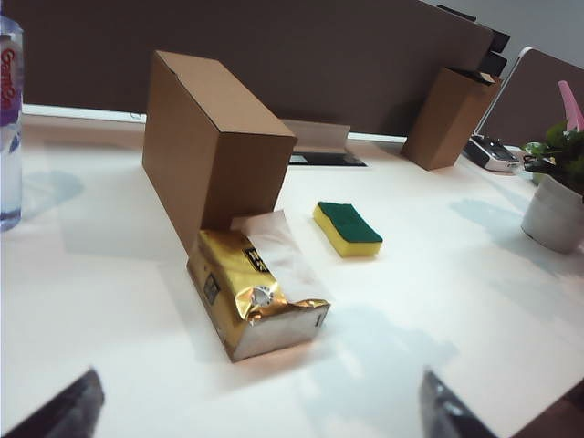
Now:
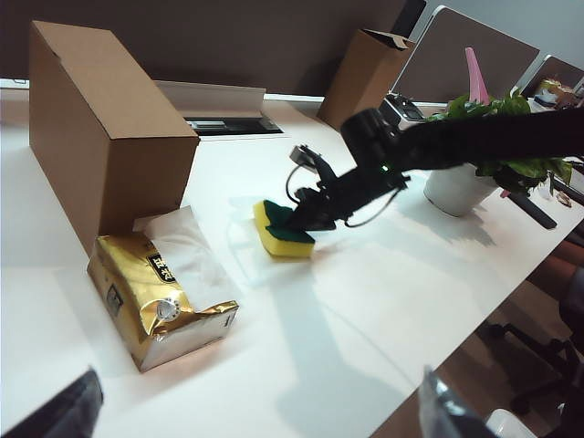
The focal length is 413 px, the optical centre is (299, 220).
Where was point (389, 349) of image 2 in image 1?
[494, 376]
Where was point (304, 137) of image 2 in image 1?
[387, 170]
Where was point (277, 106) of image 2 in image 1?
[361, 144]
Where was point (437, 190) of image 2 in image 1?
[537, 224]
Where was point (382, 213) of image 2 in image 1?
[476, 242]
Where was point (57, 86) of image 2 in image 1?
[173, 99]
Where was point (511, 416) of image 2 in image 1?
out of view
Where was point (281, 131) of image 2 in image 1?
[364, 165]
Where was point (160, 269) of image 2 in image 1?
[255, 261]
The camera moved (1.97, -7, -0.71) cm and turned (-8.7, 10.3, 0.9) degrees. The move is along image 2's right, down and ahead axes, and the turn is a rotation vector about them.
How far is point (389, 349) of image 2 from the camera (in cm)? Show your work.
Match in image 1: (494, 376)
Lens distortion: small
Corrected for the turn = (494, 376) rotated by (8.7, -10.3, -0.9) degrees = (405, 298)
Shift in y = 298 - 349 = -51 px
Pixels from centre = 298 - 220 = 78 px
Depth = (focal length * move down - pixels from centre * move ahead) / shift = (413 * (-7) - 78 * (-0.71)) / (-51) = (-2891 - (-55.38)) / (-51) = -2835.62 / (-51) = 55.6 cm
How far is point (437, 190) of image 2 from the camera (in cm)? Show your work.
Match in image 1: (537, 224)
Lens distortion: small
Corrected for the turn = (537, 224) rotated by (8.7, -10.3, -0.9) degrees = (448, 160)
Shift in y = 160 - 190 = -30 px
Pixels from centre = 160 - 220 = -60 px
Depth = (focal length * move down - pixels from centre * move ahead) / shift = (413 * (-7) - (-60) * (-0.71)) / (-30) = (-2891 - 42.6) / (-30) = -2933.6 / (-30) = 97.8 cm
